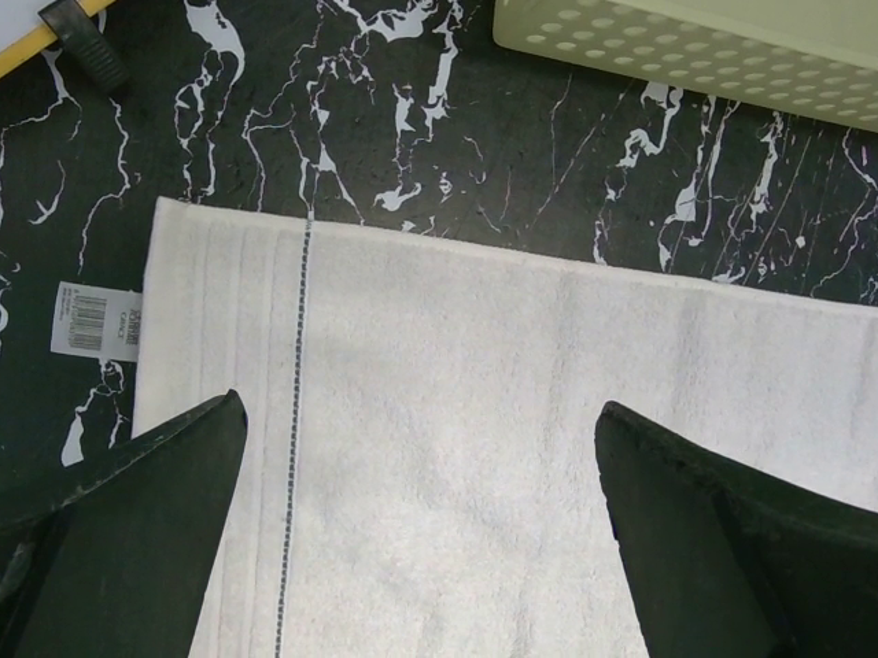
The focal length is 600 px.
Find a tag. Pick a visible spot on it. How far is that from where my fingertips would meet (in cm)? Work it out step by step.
Where the fingertips would meet: pixel (416, 409), depth ≈ 14.9 cm
Tag: pixel (98, 311), depth ≈ 24.8 cm
Forward = object depth - fingertip depth = 24.8 - 14.9 = 9.9 cm
Right of the fingertips ≈ -13.5 cm
Down from the fingertips ≈ -2.8 cm
Straight-line distance = √(forward² + right² + down²) = √(9.9² + (-13.5)² + (-2.8)²) = 17.0 cm
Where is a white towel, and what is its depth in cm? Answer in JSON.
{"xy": [469, 350], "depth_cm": 29.2}
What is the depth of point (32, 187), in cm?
23.7
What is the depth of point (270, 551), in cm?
27.8
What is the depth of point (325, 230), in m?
0.268
